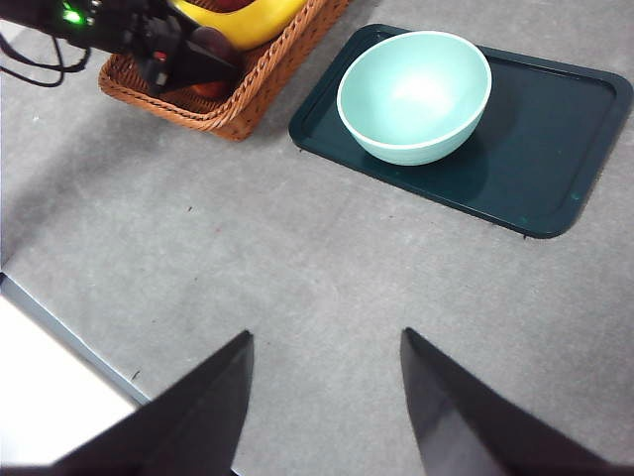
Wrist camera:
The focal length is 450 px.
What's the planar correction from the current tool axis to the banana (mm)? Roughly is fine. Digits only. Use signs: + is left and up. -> +72, +110
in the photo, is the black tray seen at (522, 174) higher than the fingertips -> yes
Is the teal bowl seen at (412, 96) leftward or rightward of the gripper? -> right
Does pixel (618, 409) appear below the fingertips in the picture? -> yes
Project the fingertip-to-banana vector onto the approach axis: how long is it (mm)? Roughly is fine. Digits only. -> 416
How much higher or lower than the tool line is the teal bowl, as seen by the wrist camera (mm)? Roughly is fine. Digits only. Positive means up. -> +44
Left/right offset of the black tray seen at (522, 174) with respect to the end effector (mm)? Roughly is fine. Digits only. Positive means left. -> -158
